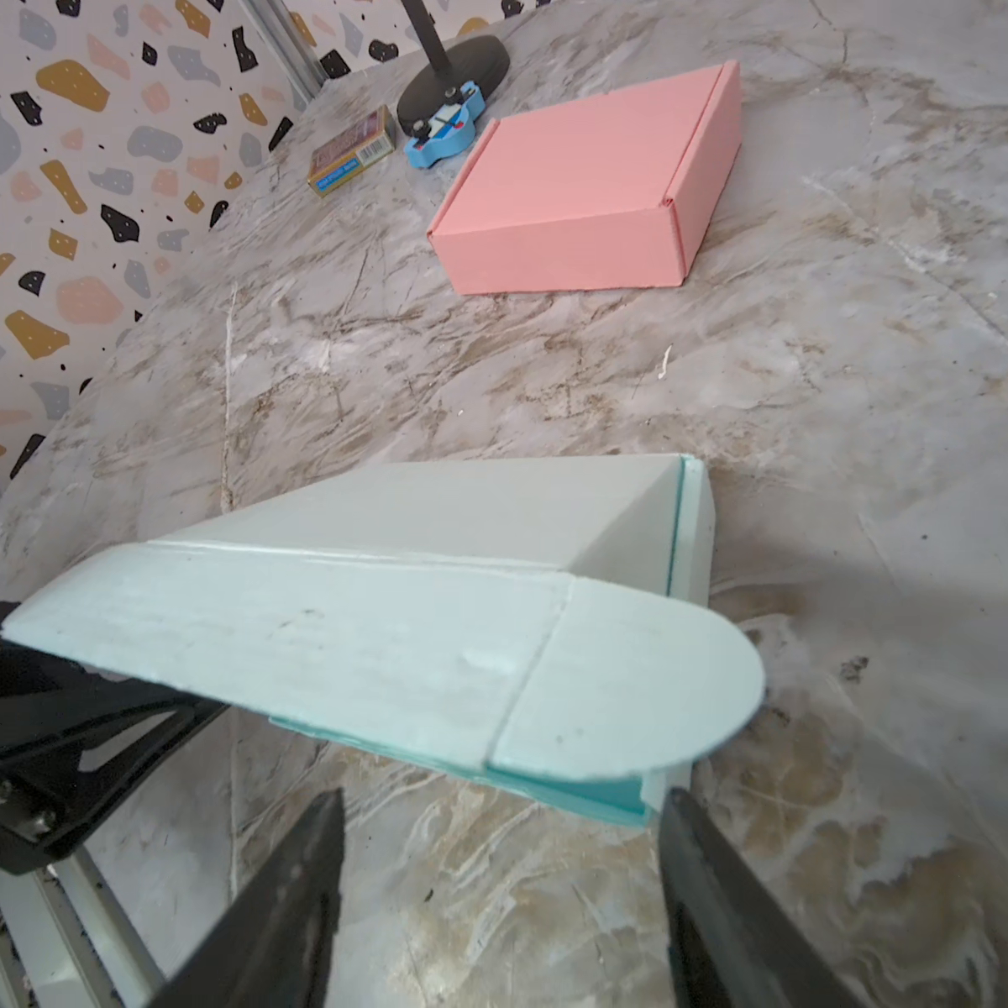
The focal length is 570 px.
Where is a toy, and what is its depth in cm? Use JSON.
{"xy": [443, 138], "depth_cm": 46.0}
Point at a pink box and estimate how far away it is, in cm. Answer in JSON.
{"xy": [590, 183], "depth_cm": 28.7}
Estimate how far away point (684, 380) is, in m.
0.253
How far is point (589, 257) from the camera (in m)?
0.293
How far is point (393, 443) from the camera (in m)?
0.323
